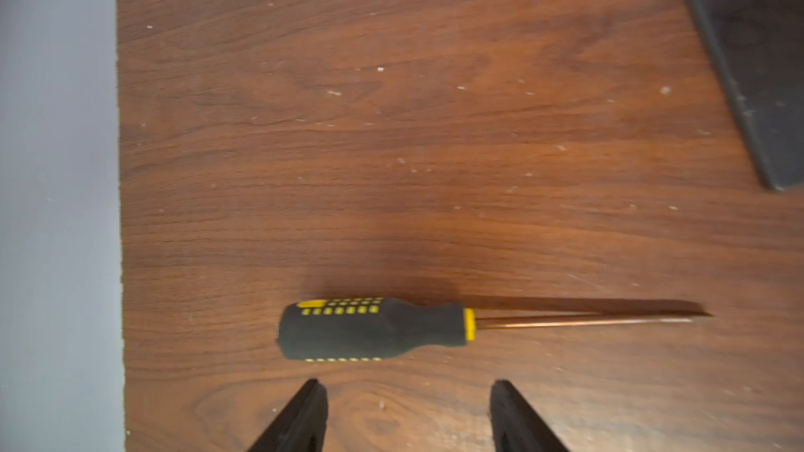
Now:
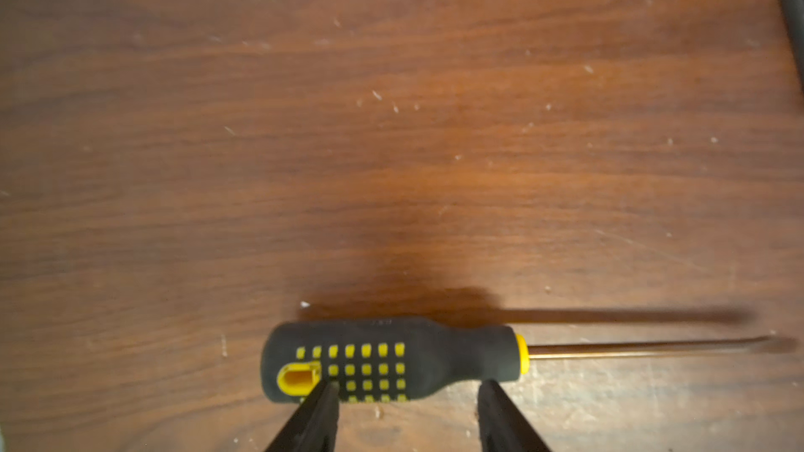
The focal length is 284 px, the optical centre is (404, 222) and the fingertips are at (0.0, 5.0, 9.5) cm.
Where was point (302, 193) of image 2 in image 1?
[344, 225]
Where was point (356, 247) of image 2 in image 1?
[377, 269]
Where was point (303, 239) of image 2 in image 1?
[340, 259]
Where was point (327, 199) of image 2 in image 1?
[360, 231]
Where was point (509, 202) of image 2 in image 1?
[496, 245]
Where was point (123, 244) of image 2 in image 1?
[223, 251]
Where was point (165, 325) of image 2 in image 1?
[240, 311]
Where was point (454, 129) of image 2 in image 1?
[456, 187]
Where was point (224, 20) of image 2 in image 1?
[306, 108]
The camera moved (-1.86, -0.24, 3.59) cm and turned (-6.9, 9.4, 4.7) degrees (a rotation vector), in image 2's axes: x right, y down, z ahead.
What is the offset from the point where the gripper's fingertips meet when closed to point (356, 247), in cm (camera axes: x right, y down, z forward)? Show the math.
In image 1: (377, 269)
Lens distortion: small
Corrected for the turn = (377, 269) rotated by (6.9, -9.4, -4.7) degrees = (332, 239)
Disparity in x = 332 - 356 = -24 px
Pixels from centre = 332 - 404 = -72 px
Depth = (focal length * move right - pixels from centre * move ahead) / disparity = (284 * (-1.86) - (-72) * 3.59) / (-24) = (-528.24 - (-258.48)) / (-24) = -269.76 / (-24) = 11.2 cm
Right of the camera = (x - centre x) * depth / focal length = (356 - 404) * 11.2 / 284 = -1.9 cm
Down from the camera = (y - centre y) * depth / focal length = (247 - 222) * 11.2 / 284 = 1.0 cm
Offset = (right, down, depth) - fingertips = (-1.9, 1.0, 11.2) - (0.0, 5.0, 9.5) = (-1.9, -4.0, 1.7) cm
Is that point where the fingertips would close? no
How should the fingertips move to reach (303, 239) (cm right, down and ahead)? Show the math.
In image 1: (340, 259)
Lens distortion: small
Corrected for the turn = (340, 259) rotated by (6.9, -9.4, -4.7) degrees = (292, 233)
Disparity in x = 292 - 303 = -11 px
Pixels from centre = 292 - 404 = -112 px
Depth = (focal length * move right - pixels from centre * move ahead) / disparity = (284 * (-1.86) - (-112) * 3.59) / (-11) = (-528.24 - (-402.08)) / (-11) = -126.16 / (-11) = 11.5 cm
Right of the camera = (x - centre x) * depth / focal length = (303 - 404) * 11.5 / 284 = -4.1 cm
Down from the camera = (y - centre y) * depth / focal length = (239 - 222) * 11.5 / 284 = 0.7 cm
Offset = (right, down, depth) - fingertips = (-4.1, 0.7, 11.5) - (0.0, 5.0, 9.5) = (-4.1, -4.3, 2.0) cm
Is that point where the fingertips would close? no
